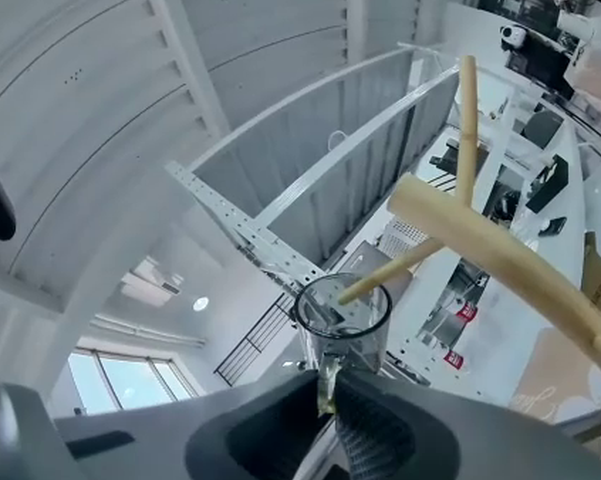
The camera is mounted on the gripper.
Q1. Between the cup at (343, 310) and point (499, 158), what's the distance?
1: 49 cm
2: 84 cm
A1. 2

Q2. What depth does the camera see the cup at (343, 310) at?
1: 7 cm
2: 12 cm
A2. 2

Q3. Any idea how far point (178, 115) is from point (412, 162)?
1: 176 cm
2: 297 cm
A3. 1

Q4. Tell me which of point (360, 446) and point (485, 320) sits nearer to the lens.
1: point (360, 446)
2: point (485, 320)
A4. 1

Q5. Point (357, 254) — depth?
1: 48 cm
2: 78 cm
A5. 2

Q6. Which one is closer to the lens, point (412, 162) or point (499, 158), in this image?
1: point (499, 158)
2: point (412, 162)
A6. 1

